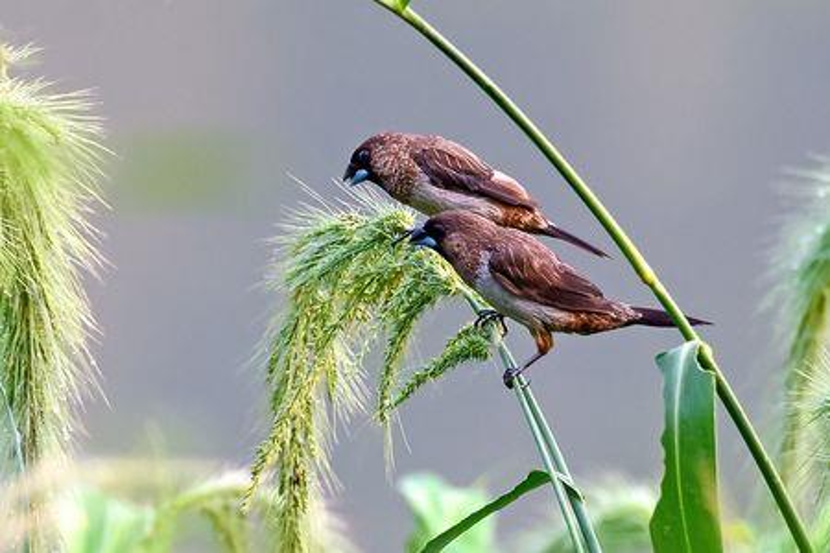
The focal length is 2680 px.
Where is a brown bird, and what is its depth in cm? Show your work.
Location: (528, 281)
Opposite edges: (414, 229), (705, 321)
Apparent size = √((705 - 414)² + (321 - 229)²) = 305 px
Physical size ≈ 11.0 cm
Distance = focal length × physical size / apparent size = 2680 × 11.0 / 305 = 96.7 cm
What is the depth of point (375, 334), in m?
0.94
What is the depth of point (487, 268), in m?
0.96
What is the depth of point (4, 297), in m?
0.96
